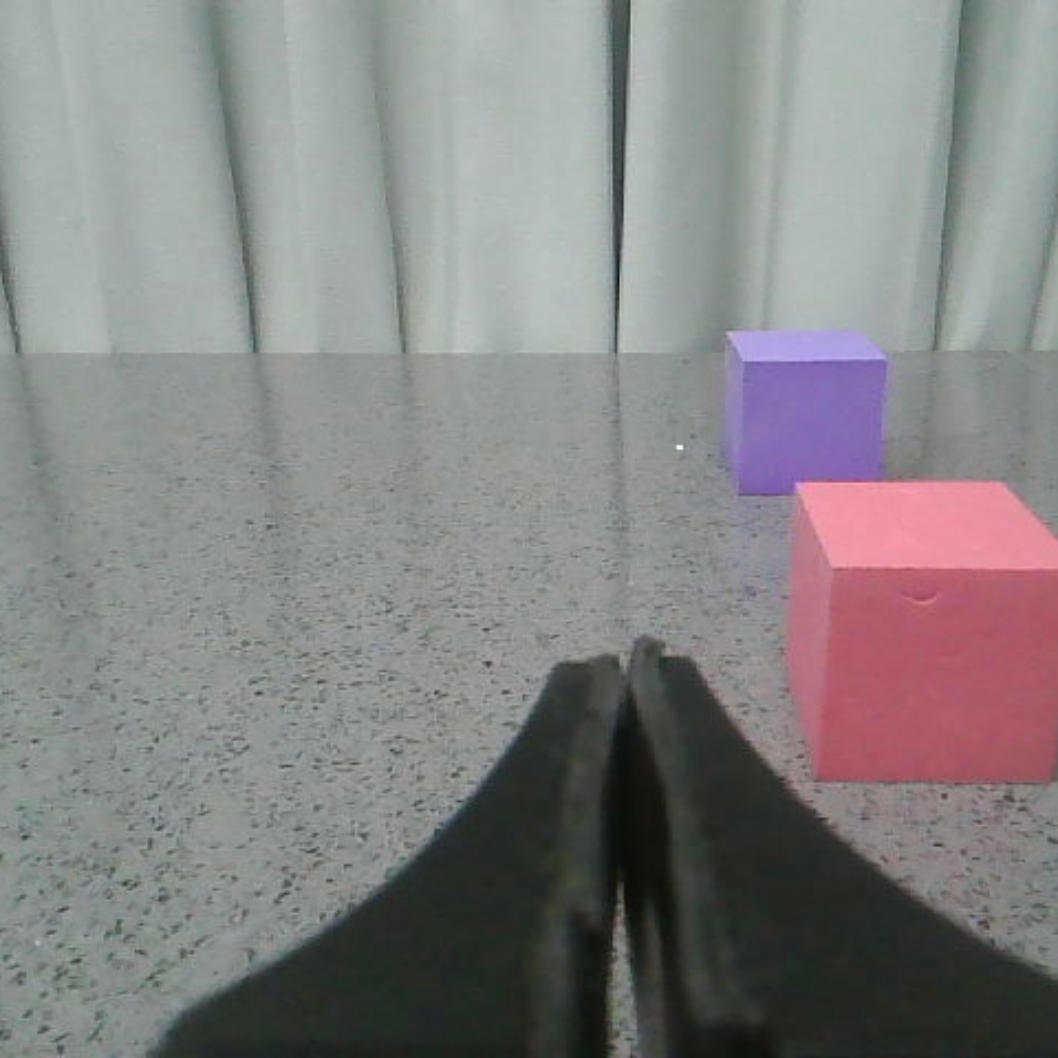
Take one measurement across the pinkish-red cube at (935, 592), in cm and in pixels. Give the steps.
Real size: about 8.0 cm
Edges: (932, 778), (937, 483)
Size in the image = sqrt((937 - 932)^2 + (778 - 483)^2) = 295 px
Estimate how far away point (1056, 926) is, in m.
0.228
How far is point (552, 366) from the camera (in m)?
0.685
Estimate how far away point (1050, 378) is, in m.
0.650
